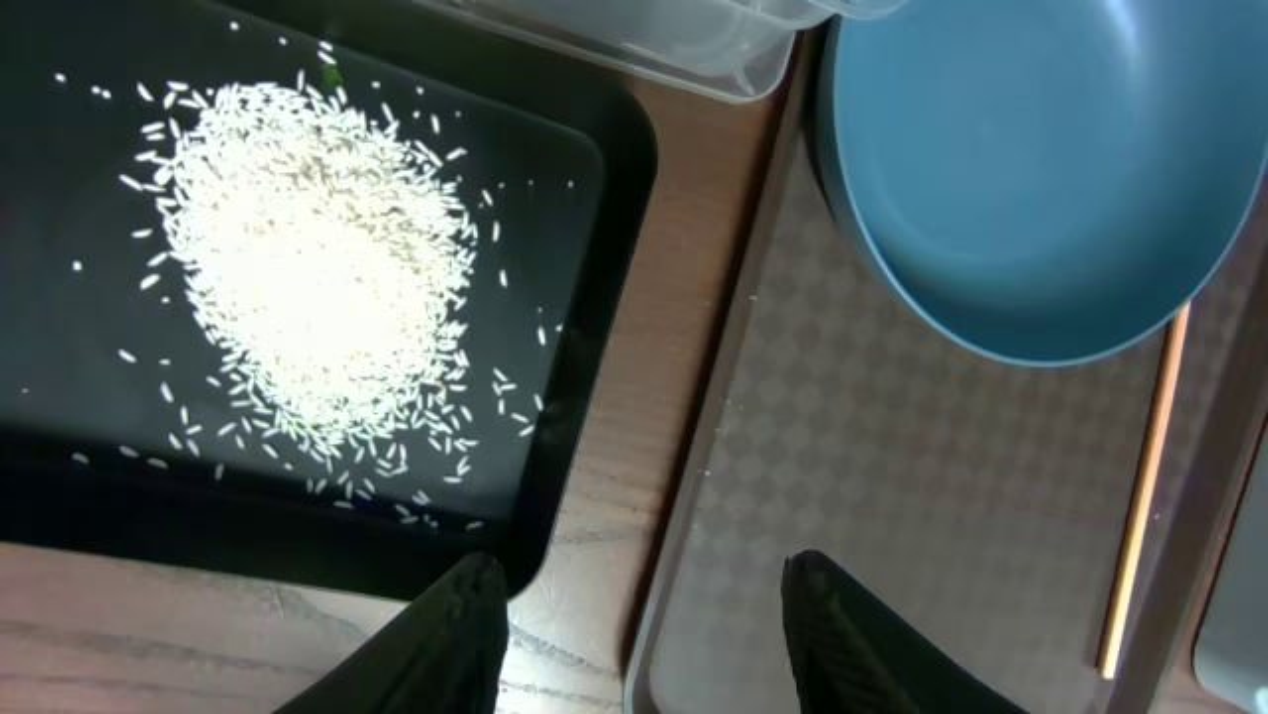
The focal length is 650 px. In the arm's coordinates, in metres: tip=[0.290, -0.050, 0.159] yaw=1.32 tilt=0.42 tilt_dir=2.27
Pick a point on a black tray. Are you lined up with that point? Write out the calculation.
Black tray: at (551, 129)
Going straight down, the gripper lands at: (528, 394)
Offset right in the image: about 0.009 m
Offset up in the image: about 0.101 m
Image right, in the arm's axes = (cos(yaw), sin(yaw)) = (cos(1.32), sin(1.32)) = (0.248, 0.969)
Image up, in the arm's axes = (-sin(yaw), cos(yaw)) = (-0.969, 0.248)
Move = offset right * image right + offset up * image up = 0.009 * (0.248, 0.969) + 0.101 * (-0.969, 0.248) = (-0.096, 0.034) m
New position = tip + move = (0.290, -0.050) + (-0.096, 0.034) = (0.194, -0.016) m
Distance to move = sqrt((-0.096)^2 + 0.034^2) = 0.102 m
Lined up (within 0.02 m)? 0.102 >= 0.02, so no
